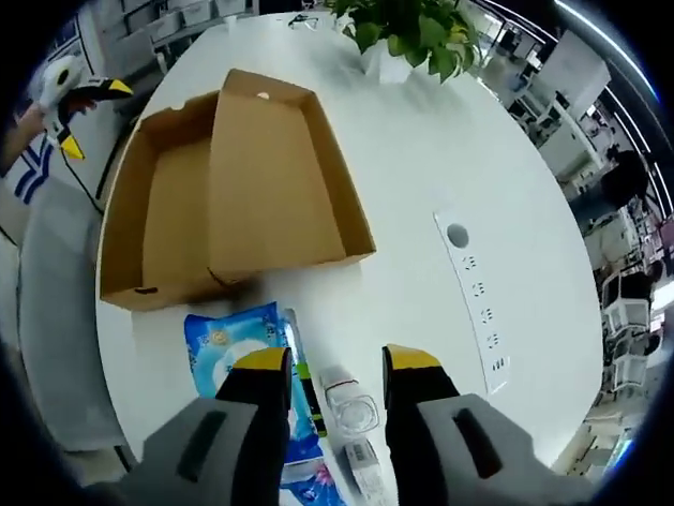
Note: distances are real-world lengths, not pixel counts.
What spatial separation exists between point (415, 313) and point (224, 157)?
0.946 ft

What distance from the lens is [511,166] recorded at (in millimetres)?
401

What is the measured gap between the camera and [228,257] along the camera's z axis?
17.5 cm

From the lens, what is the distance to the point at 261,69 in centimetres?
42.0

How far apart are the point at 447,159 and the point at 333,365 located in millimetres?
391

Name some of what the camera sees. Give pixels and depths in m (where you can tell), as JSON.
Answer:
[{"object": "box", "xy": [228, 199], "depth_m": 0.195}, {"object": "small clear bottle", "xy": [352, 398]}, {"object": "socket strip", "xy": [475, 296], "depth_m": 0.276}, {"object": "blue wipes pack", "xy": [223, 344], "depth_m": 0.187}]

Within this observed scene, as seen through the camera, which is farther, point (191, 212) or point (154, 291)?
point (191, 212)

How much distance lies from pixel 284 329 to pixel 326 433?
0.130m

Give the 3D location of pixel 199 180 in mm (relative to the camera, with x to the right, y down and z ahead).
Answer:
(-209, -109, 285)

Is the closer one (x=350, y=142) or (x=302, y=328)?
(x=302, y=328)

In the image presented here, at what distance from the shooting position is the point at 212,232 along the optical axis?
0.567ft

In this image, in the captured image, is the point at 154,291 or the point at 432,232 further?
the point at 432,232

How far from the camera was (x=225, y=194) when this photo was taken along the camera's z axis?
195 millimetres

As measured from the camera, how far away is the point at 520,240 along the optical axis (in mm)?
324

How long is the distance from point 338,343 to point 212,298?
0.498 feet

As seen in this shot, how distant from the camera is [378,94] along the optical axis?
411mm

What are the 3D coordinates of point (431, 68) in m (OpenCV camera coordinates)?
(0.218, -0.425, 0.354)

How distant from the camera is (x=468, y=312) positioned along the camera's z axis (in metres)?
0.267
